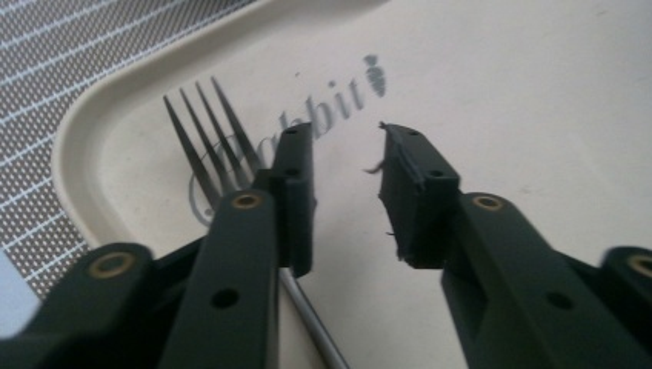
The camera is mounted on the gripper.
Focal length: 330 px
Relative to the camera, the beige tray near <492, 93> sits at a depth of 6.4in.
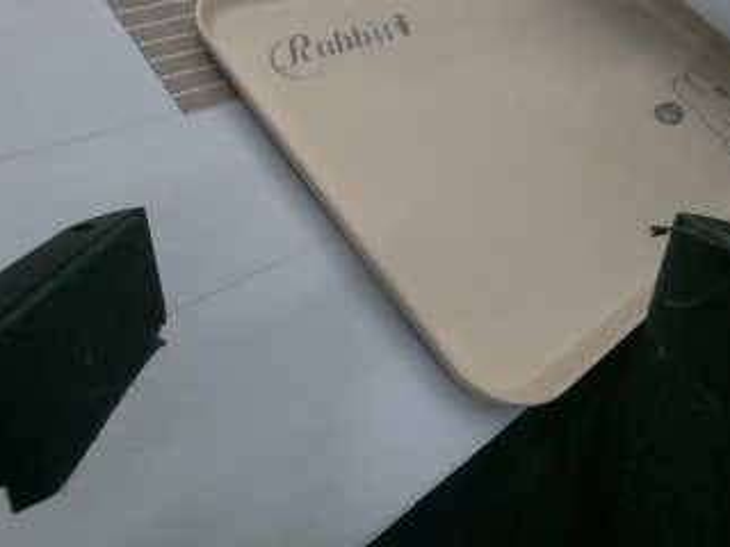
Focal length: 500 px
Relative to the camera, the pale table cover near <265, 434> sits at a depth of 6.8in.
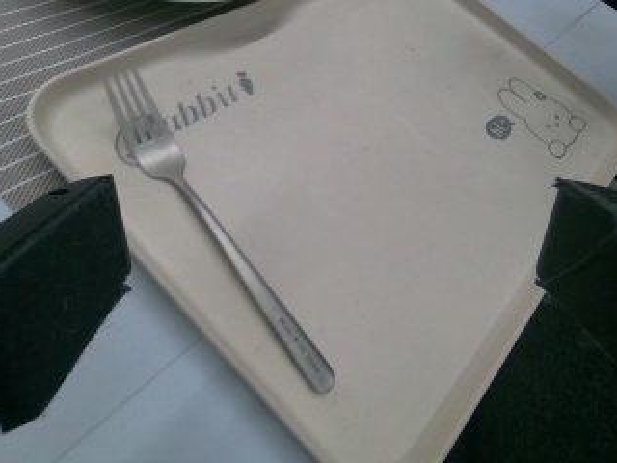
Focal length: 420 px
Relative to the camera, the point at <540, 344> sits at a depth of 10.0in.
